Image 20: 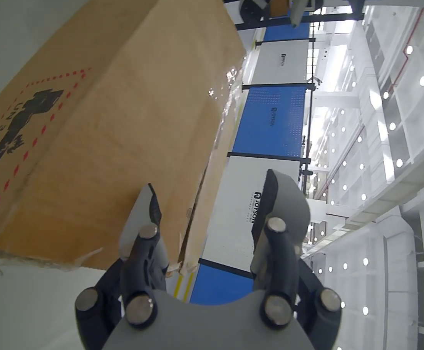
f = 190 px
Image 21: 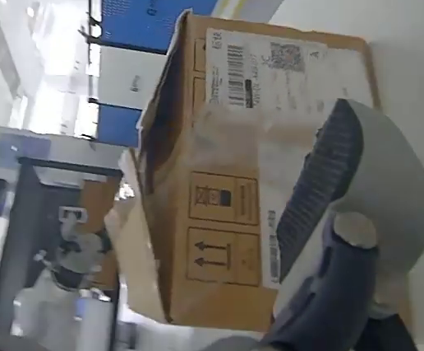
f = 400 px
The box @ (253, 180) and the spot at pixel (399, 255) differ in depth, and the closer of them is the spot at pixel (399, 255).
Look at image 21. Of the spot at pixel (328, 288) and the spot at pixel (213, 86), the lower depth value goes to the spot at pixel (328, 288).
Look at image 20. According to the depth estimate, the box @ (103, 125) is 11.3 cm from the camera.
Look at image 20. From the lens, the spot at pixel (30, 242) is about 8.8 cm away.
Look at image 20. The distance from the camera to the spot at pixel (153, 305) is 5.6 cm.
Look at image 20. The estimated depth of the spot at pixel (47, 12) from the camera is 19.5 cm.
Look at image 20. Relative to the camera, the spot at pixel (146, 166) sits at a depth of 14.6 cm.
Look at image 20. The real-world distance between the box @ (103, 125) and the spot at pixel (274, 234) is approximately 11.4 cm.
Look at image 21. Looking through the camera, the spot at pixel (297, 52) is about 31.9 cm away.
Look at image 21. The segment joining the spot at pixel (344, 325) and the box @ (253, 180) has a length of 20.9 cm.
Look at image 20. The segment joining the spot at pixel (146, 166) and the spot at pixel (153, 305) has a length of 10.7 cm.
